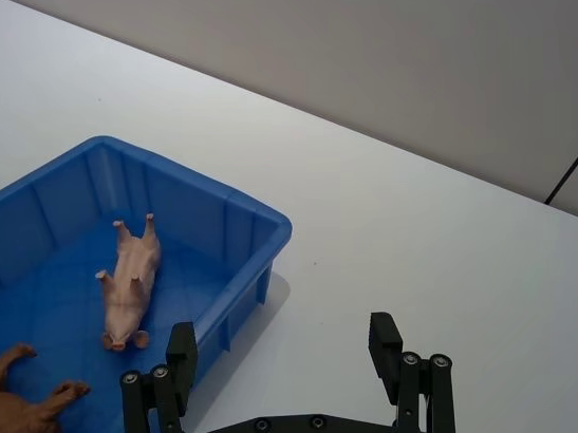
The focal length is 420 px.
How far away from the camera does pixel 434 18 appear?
1.342 ft

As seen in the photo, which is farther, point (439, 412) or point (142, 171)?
point (142, 171)

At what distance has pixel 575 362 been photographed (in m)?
0.310

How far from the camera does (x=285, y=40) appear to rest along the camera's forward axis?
49.9 centimetres

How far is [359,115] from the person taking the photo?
50.6 cm

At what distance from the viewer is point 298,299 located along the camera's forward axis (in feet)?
1.053

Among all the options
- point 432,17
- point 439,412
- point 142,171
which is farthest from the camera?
point 432,17

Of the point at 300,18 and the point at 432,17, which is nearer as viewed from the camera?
the point at 432,17

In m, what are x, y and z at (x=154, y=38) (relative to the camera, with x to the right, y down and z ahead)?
(-0.195, -0.258, 0.596)

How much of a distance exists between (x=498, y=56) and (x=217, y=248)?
0.318m

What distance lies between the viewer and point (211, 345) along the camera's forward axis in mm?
257

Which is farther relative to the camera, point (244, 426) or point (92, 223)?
point (92, 223)

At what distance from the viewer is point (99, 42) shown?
609mm

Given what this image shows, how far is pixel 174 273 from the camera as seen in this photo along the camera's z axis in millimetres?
318

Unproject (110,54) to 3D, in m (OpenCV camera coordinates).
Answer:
(-0.255, -0.232, 0.583)

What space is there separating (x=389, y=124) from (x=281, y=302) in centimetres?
27.6

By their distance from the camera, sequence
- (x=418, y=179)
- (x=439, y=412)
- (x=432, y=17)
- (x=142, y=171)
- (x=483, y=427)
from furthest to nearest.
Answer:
1. (x=418, y=179)
2. (x=432, y=17)
3. (x=142, y=171)
4. (x=483, y=427)
5. (x=439, y=412)

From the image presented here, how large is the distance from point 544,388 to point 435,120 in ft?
0.928

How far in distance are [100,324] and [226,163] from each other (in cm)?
21.2

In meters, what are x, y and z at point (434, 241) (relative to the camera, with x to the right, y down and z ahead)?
(0.133, 0.023, 0.387)

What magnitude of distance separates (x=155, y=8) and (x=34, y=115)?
0.751 ft

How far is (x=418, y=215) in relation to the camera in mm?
409

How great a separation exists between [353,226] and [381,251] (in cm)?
3.7
